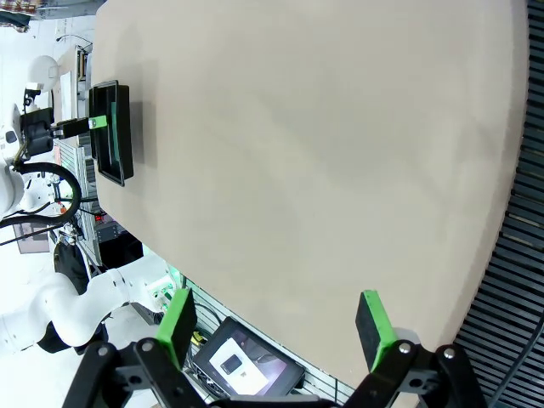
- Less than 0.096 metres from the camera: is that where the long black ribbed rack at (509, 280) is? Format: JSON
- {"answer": false}
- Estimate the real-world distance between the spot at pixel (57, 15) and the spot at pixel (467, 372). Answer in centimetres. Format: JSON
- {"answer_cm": 273.7}
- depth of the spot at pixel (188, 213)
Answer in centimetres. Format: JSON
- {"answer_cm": 47.8}
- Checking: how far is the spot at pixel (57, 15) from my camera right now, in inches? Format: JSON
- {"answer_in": 60.6}
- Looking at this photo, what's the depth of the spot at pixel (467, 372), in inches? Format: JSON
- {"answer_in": 2.8}
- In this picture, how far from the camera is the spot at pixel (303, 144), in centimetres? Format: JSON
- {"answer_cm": 30.1}
